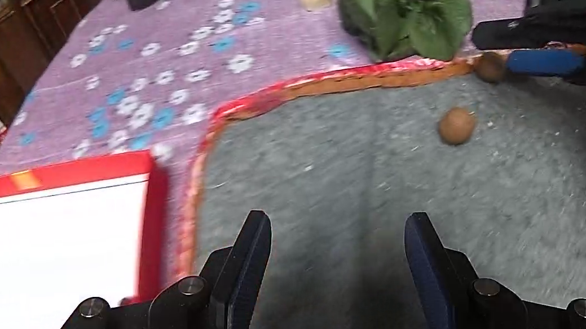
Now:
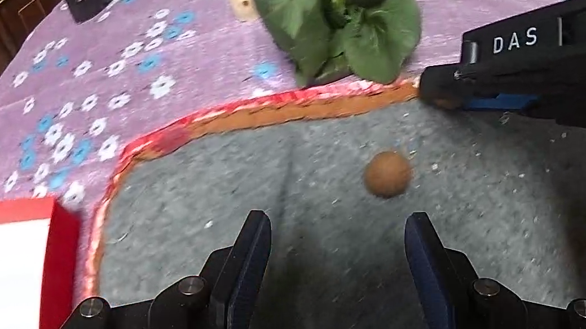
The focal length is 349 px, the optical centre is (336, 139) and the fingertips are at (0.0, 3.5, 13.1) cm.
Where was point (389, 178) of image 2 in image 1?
[458, 129]
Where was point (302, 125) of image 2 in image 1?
[380, 91]
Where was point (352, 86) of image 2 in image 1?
[418, 62]
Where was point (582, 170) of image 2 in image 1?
out of view
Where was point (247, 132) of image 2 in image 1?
[335, 96]
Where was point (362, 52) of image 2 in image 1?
[424, 36]
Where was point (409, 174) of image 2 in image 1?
[472, 127]
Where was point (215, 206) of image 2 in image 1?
[313, 153]
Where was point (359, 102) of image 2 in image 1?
[425, 75]
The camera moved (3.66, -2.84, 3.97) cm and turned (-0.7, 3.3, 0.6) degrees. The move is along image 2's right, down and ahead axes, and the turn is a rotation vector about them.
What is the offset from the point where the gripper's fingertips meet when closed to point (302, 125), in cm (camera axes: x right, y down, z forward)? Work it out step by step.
Same point in image 1: (380, 91)
Lens distortion: small
Without the rotation = (380, 91) rotated by (0.7, -3.3, -0.6) degrees = (359, 87)
Disparity in x = 359 − 302 = 57 px
Pixels from centre = 359 − 336 = 23 px
Depth = (focal length × move right − pixels from centre × move ahead) ÷ disparity = (349 × 3.66 − 23 × 3.97) ÷ 57 = (1277.34 − 91.31) ÷ 57 = 1186.03 ÷ 57 = 20.8 cm
Right of the camera = (x − centre x) × depth ÷ focal length = (302 − 336) × 20.8 ÷ 349 = -2.0 cm
Down from the camera = (y − centre y) × depth ÷ focal length = (125 − 139) × 20.8 ÷ 349 = -0.8 cm
From the fingertips = (right, down, depth) − fingertips = (-2.0, -0.8, 20.8) − (0.0, 3.5, 13.1) = (-2.0, -4.3, 7.7) cm
Between the fingers? no
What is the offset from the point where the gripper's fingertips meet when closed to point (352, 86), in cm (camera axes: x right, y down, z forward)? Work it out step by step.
Same point in image 1: (418, 62)
Lens distortion: too large to triangulate
Depth ≈ 21.5 cm
Right of the camera = (x − centre x) × depth ÷ focal length = (352 − 336) × 21.5 ÷ 349 = 1.0 cm
Down from the camera = (y − centre y) × depth ÷ focal length = (86 − 139) × 21.5 ÷ 349 = -3.3 cm
From the fingertips = (right, down, depth) − fingertips = (1.0, -3.3, 21.5) − (0.0, 3.5, 13.1) = (1.0, -6.8, 8.4) cm
Between the fingers? no
